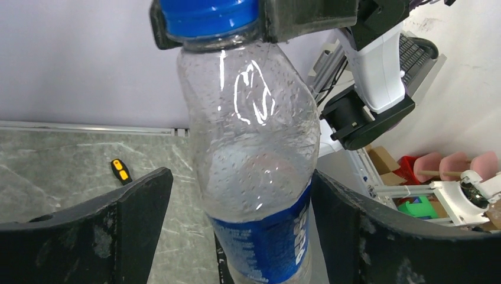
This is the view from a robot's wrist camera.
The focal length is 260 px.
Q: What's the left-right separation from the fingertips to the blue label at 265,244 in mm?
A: right 14
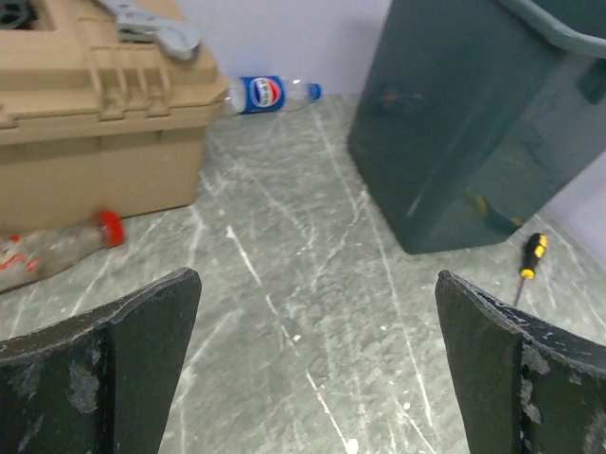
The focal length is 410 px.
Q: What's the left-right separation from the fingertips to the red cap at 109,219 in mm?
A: left 240
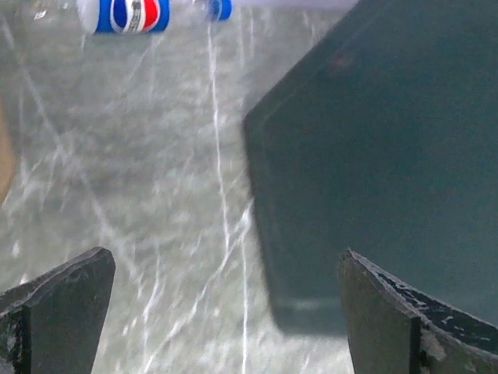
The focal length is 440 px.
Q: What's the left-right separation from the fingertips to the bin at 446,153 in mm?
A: right 131
